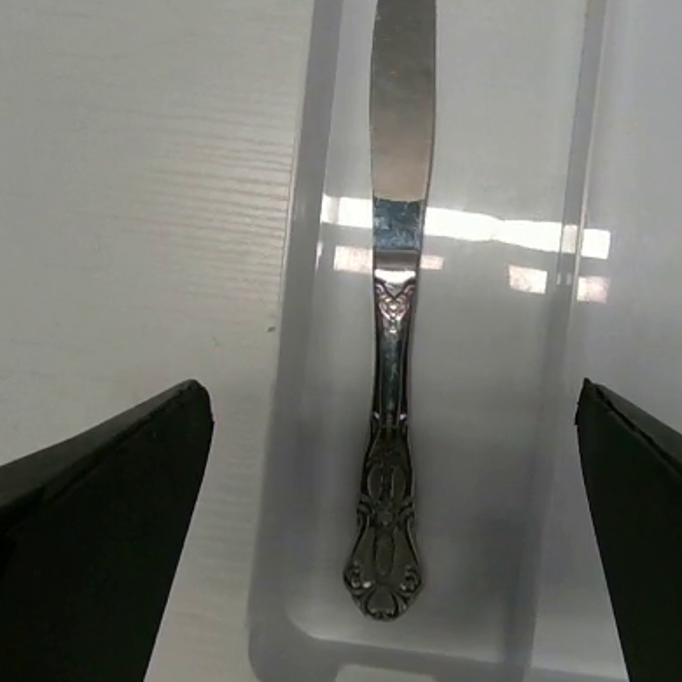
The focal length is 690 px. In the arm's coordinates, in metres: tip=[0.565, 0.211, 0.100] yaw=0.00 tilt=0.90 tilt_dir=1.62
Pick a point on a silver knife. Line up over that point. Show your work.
Silver knife: pixel (394, 296)
Where the gripper would land: (415, 377)
Error right in the image: about -0.007 m
Error up in the image: about 0.026 m
Image right, in the arm's axes = (cos(yaw), sin(yaw)) = (cos(0.00), sin(0.00)) = (1.000, 0.000)
Image up, in the arm's axes = (-sin(yaw), cos(yaw)) = (0.000, 1.000)
Move = error right * image right + error up * image up = -0.007 * (1.000, 0.000) + 0.026 * (0.000, 1.000) = (-0.007, 0.026) m
New position = tip + move = (0.565, 0.211) + (-0.007, 0.026) = (0.558, 0.237) m
Length of the move = sqrt((-0.007)^2 + 0.026^2) = 0.027 m
Lined up before moving (within 0.02 m)? 0.027 >= 0.02, so no
